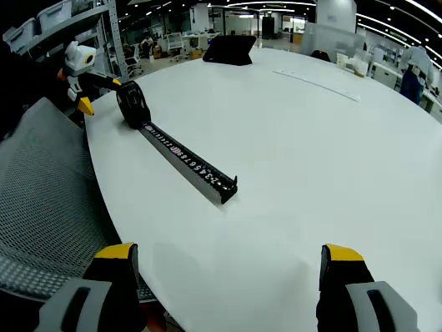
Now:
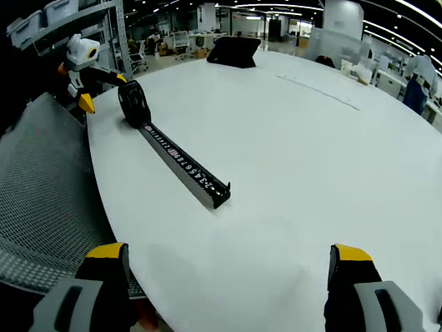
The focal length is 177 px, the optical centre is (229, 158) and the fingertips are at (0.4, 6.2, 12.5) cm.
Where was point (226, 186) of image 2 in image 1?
[233, 180]
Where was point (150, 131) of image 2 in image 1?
[151, 131]
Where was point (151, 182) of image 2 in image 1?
[155, 181]
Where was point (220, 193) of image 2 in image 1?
[227, 187]
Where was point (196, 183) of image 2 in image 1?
[201, 179]
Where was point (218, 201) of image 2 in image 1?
[226, 196]
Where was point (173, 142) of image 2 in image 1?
[175, 140]
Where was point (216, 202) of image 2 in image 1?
[223, 197]
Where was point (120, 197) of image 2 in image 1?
[123, 198]
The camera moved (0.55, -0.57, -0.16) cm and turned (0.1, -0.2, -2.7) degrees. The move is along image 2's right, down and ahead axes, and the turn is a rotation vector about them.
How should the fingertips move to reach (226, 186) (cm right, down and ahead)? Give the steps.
Same point in image 1: (233, 180)
Lens distortion: small
With the camera's turn undone = (233, 180) rotated by (-0.1, 0.2, 2.7) degrees = (233, 180)
Parallax in x = 233 - 226 = 7 px, too small to triangulate
Depth ≈ 18.6 cm
Right of the camera = (x - centre x) · depth / focal length = (226 - 229) · 18.6 / 177 = -0.3 cm
Down from the camera = (y - centre y) · depth / focal length = (186 - 158) · 18.6 / 177 = 2.9 cm
From the fingertips = (right, down, depth) - fingertips = (-0.3, 2.9, 18.6) - (0.4, 6.2, 12.5) = (-0.7, -3.3, 6.1) cm
If I closed now, would that point be between the fingertips? no
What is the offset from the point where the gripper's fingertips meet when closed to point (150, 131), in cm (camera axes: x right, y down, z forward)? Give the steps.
Same point in image 1: (151, 131)
Lens distortion: small
With the camera's turn undone = (151, 131) rotated by (-0.1, 0.2, 2.7) degrees = (153, 128)
Parallax in x = 153 - 150 = 3 px, too small to triangulate
Depth ≈ 27.6 cm
Right of the camera ≈ -13.4 cm
Down from the camera ≈ -4.7 cm
From the fingertips = (right, down, depth) - fingertips = (-13.4, -4.7, 27.6) - (0.4, 6.2, 12.5) = (-13.8, -10.9, 15.1) cm
If I closed now, would that point be between the fingertips? no
